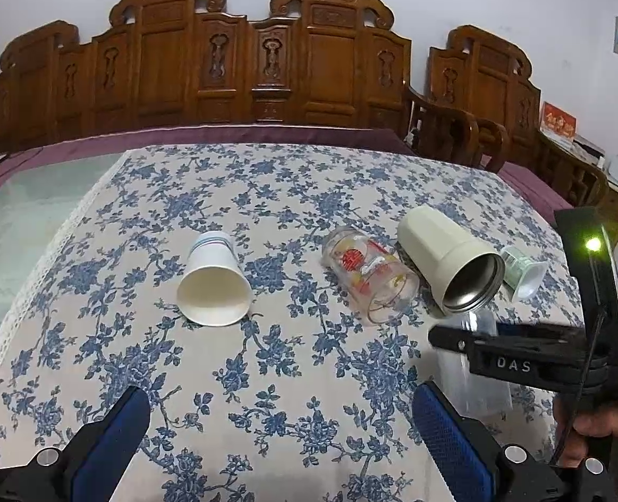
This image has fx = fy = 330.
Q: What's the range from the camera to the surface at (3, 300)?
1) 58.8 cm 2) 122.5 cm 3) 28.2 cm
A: 3) 28.2 cm
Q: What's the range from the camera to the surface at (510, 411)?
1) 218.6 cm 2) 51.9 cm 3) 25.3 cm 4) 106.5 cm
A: 3) 25.3 cm
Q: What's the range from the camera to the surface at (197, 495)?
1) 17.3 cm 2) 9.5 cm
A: 1) 17.3 cm
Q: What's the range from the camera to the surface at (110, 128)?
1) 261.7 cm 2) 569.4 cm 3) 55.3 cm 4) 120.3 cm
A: 4) 120.3 cm
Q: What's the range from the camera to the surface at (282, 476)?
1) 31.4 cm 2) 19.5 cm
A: 2) 19.5 cm
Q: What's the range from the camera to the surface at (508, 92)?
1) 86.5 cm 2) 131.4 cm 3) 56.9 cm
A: 2) 131.4 cm
